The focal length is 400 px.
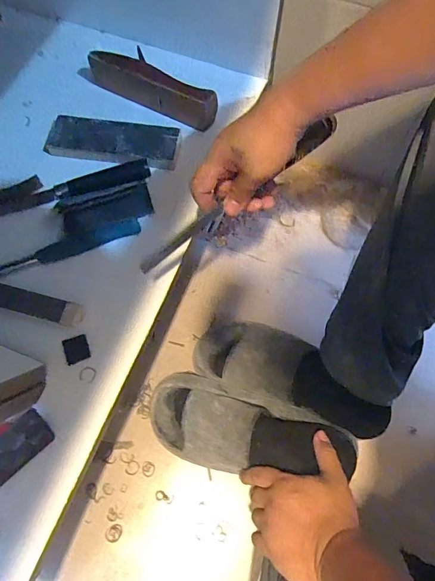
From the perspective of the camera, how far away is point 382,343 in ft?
1.563

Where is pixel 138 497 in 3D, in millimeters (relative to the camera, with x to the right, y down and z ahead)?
(-108, 283, 547)

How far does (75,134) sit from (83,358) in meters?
0.312

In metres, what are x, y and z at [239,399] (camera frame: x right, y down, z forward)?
(0.030, 0.145, 0.528)

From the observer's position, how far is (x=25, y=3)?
2.208 feet

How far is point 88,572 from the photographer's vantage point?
511mm

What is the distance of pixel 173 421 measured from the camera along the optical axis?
54.9cm

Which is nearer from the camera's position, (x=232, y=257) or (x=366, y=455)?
(x=366, y=455)

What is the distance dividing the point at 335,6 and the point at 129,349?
1.641 ft

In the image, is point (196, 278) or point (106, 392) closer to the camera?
point (106, 392)

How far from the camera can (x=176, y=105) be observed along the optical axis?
559 mm

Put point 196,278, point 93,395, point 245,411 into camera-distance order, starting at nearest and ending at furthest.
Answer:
point 93,395 < point 245,411 < point 196,278

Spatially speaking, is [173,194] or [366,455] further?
[366,455]

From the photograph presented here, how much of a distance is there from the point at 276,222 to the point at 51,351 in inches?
17.02

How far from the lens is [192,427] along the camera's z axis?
1.684 feet

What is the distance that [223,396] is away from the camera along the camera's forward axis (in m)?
0.529

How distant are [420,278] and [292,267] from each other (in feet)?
0.843

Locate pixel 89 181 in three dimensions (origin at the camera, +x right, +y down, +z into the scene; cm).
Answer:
(-17.1, -14.5, 53.2)

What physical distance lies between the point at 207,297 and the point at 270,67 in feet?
1.186

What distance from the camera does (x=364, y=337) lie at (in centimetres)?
48.4

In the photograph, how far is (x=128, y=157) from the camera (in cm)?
54.3

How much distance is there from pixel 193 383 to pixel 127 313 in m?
0.143

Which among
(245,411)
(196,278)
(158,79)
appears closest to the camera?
(245,411)
